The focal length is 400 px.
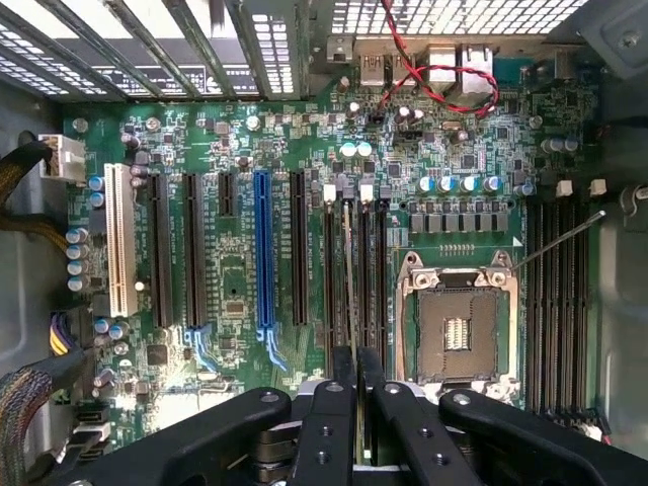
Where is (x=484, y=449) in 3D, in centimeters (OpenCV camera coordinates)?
(3.9, 4.9, 9.6)

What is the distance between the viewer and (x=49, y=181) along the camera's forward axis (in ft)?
0.744

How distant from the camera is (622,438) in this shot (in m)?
0.235

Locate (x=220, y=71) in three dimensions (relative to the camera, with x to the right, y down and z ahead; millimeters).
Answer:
(-51, -87, 196)

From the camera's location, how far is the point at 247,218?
24.1cm

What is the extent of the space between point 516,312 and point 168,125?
0.796 feet

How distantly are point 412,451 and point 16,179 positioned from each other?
7.47 inches

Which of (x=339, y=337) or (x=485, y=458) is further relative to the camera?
(x=339, y=337)

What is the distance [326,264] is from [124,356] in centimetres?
13.6

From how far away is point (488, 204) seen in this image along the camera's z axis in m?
0.245

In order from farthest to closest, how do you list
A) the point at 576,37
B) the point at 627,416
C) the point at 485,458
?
the point at 627,416
the point at 576,37
the point at 485,458

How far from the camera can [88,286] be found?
0.237 meters

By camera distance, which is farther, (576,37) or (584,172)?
(584,172)

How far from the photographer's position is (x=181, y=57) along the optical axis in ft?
0.771

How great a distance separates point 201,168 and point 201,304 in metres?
0.081

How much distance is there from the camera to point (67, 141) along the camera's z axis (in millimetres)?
217

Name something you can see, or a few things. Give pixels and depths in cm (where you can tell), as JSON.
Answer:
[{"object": "red cable", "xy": [435, 70]}, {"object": "ram", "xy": [350, 274]}, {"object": "open processor socket", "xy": [455, 324], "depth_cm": 24.6}]

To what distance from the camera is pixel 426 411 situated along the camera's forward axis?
3.73 inches
